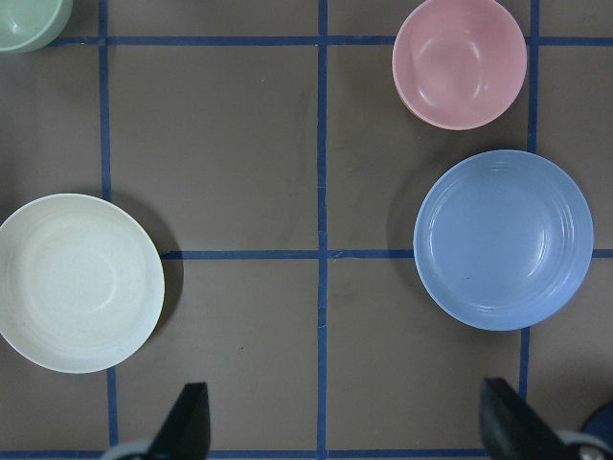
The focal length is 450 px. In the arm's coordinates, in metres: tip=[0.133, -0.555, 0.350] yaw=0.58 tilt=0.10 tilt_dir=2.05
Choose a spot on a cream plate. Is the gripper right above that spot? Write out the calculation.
Cream plate: pixel (78, 283)
Where the gripper would land: (317, 276)
Gap right in the image ≈ -0.274 m
Gap up in the image ≈ 0.000 m
Image right, in the arm's axes = (cos(yaw), sin(yaw)) = (cos(0.58), sin(0.58)) = (0.836, 0.548)
Image up, in the arm's axes = (-sin(yaw), cos(yaw)) = (-0.548, 0.836)
Move = gap right × image right + gap up × image up = -0.274 × (0.836, 0.548) + 0.000 × (-0.548, 0.836) = (-0.229, -0.150) m
Target = tip + move = (0.133, -0.555) + (-0.229, -0.150) = (-0.096, -0.705) m
Length of the move = √((-0.229)² + (-0.150)²) = 0.274 m
Lined up (within 0.02 m)? 0.274 ≥ 0.02, so no
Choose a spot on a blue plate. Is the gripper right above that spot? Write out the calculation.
Blue plate: pixel (505, 239)
Where the gripper would land: (317, 276)
Gap right in the image ≈ 0.216 m
Gap up in the image ≈ 0.040 m
Image right, in the arm's axes = (cos(yaw), sin(yaw)) = (cos(0.58), sin(0.58)) = (0.836, 0.548)
Image up, in the arm's axes = (-sin(yaw), cos(yaw)) = (-0.548, 0.836)
Move = gap right × image right + gap up × image up = 0.216 × (0.836, 0.548) + 0.040 × (-0.548, 0.836) = (0.159, 0.152) m
Target = tip + move = (0.133, -0.555) + (0.159, 0.152) = (0.292, -0.403) m
Length of the move = √(0.159² + 0.152²) = 0.220 m
Lined up (within 0.02 m)? 0.220 ≥ 0.02, so no
